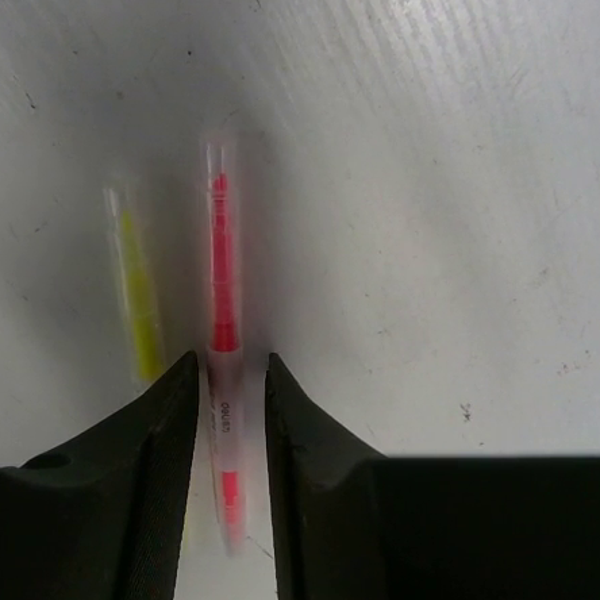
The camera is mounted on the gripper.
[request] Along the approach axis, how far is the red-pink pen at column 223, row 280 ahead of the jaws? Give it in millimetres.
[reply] 6mm
